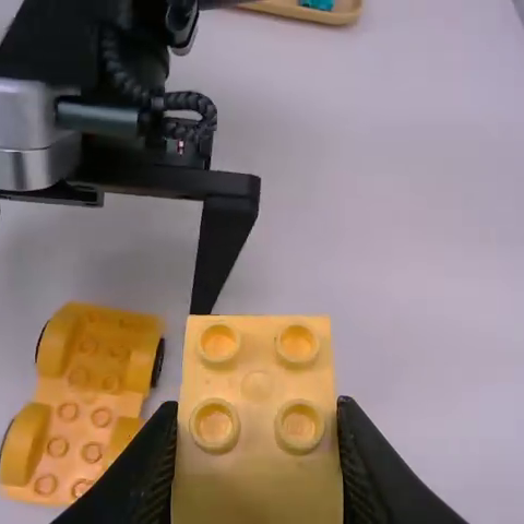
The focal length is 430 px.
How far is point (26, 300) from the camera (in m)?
0.241
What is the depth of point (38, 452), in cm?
19.0
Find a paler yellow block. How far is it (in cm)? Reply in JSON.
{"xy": [258, 453], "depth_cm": 8.3}
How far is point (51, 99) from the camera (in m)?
0.104
